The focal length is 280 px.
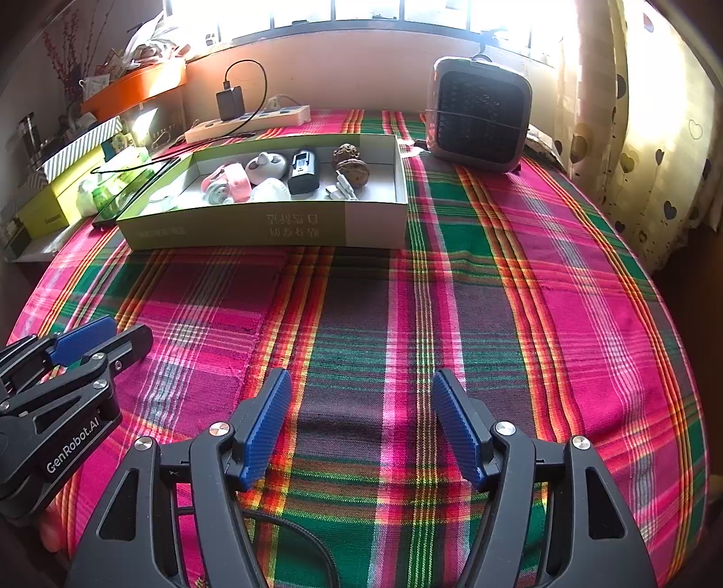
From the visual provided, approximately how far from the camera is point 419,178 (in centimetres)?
25.4

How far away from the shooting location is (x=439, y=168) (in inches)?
10.73

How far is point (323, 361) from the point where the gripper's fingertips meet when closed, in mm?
20

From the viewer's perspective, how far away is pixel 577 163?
0.980 ft

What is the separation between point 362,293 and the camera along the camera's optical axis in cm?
15.9

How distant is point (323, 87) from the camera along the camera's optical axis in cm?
46.2

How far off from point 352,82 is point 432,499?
25.66 inches

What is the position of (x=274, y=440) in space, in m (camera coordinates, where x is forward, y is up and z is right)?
(0.088, -0.049, -0.031)

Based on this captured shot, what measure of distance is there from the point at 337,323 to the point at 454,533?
0.118 m

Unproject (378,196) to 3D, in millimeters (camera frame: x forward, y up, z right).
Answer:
(224, 90, 17)

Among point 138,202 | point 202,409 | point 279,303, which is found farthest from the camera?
point 138,202

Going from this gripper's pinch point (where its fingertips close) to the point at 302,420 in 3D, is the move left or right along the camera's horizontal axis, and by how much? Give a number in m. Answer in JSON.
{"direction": "left", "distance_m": 0.026}

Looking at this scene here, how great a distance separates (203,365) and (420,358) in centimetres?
11.3

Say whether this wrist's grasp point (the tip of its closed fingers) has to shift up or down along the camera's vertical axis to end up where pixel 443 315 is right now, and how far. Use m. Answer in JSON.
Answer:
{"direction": "up", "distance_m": 0.030}

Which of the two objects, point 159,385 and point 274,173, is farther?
point 274,173

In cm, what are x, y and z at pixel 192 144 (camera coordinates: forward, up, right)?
(41.0, 31.3, -32.9)

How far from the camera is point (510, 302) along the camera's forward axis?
154 mm

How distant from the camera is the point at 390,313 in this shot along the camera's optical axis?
15.0 centimetres

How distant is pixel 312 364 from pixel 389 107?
574 millimetres

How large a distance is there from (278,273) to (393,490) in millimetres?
137

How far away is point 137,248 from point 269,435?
0.217m

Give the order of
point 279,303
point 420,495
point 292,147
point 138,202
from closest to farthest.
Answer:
point 420,495 < point 279,303 < point 138,202 < point 292,147

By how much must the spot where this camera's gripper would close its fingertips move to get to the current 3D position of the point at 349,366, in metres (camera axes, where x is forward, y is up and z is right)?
(0.001, 0.007, -0.006)

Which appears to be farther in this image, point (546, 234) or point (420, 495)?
point (546, 234)

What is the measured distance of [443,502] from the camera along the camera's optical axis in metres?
0.088

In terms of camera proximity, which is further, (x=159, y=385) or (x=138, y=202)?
(x=138, y=202)

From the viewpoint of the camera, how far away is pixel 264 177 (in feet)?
0.784
